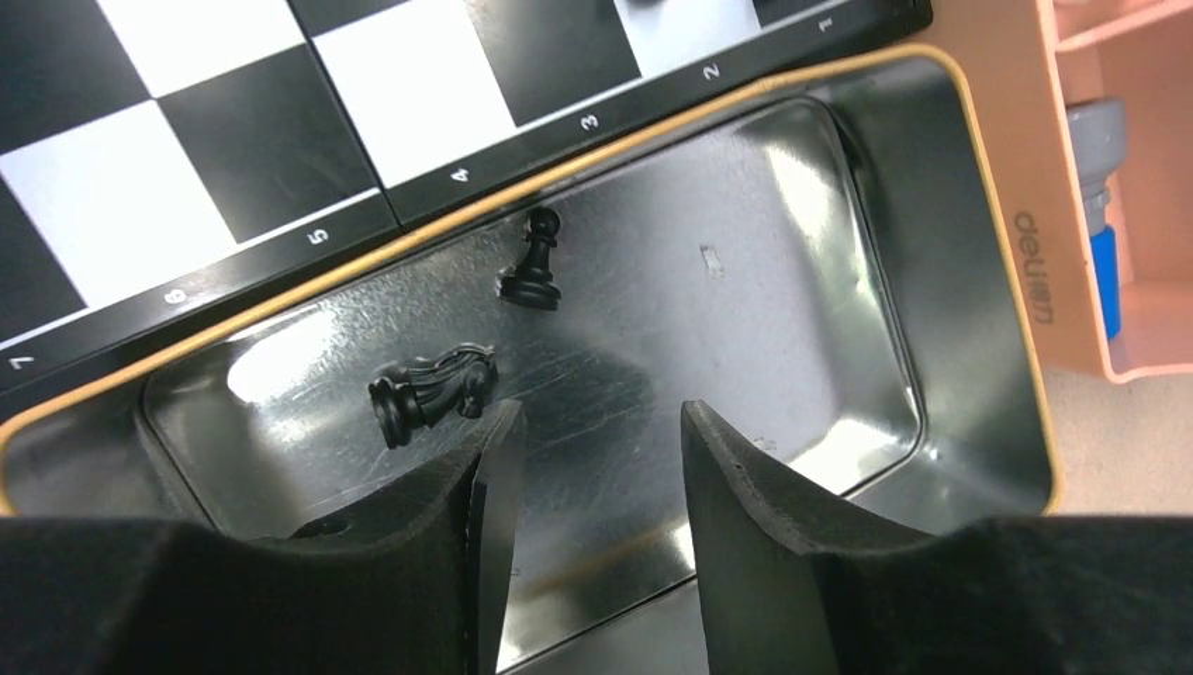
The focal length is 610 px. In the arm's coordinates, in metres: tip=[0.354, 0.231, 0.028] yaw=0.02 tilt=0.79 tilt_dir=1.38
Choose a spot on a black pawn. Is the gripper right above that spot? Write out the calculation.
Black pawn: pixel (528, 288)
Spot straight below the gripper: (591, 397)
Gap right in the picture ≈ -0.016 m
Gap up in the picture ≈ 0.029 m
Picture right, in the arm's axes = (cos(yaw), sin(yaw)) = (cos(0.02), sin(0.02)) = (1.000, 0.020)
Picture up, in the arm's axes = (-sin(yaw), cos(yaw)) = (-0.020, 1.000)
Move = gap right · picture right + gap up · picture up = -0.016 · (1.000, 0.020) + 0.029 · (-0.020, 1.000) = (-0.017, 0.029) m
Target = tip + move = (0.354, 0.231) + (-0.017, 0.029) = (0.337, 0.260) m
Distance to move = √((-0.017)² + 0.029²) = 0.034 m
Lined up (within 0.02 m)? 0.034 ≥ 0.02, so no
